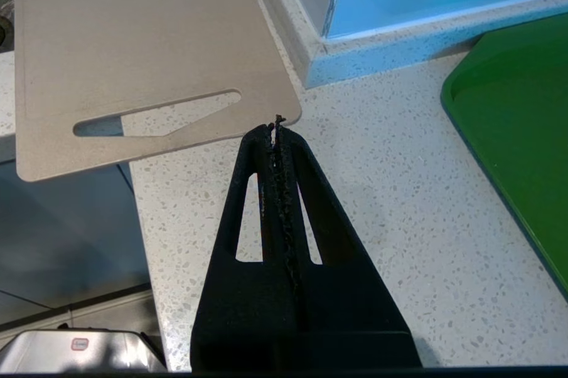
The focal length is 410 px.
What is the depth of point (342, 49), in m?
0.345
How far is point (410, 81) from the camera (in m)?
0.384
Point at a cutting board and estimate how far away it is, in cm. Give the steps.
Location: (144, 35)
Endpoints: (15, 53), (277, 51)
Apparent size = sqrt((277 - 15)^2 + (53 - 51)^2) = 262 px
Physical size ≈ 25.4 cm
Distance = focal length * physical size / apparent size = 410 * 25.4 / 262 = 39.7 cm
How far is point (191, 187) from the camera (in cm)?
33.1
